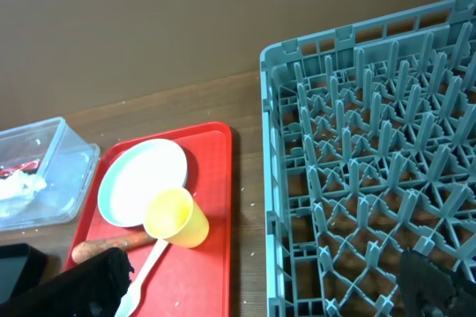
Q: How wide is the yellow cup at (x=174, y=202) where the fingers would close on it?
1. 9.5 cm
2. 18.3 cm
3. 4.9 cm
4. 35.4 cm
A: 1
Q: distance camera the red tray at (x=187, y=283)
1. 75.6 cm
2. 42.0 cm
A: 2
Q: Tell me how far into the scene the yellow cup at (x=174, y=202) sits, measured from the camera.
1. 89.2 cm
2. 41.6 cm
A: 2
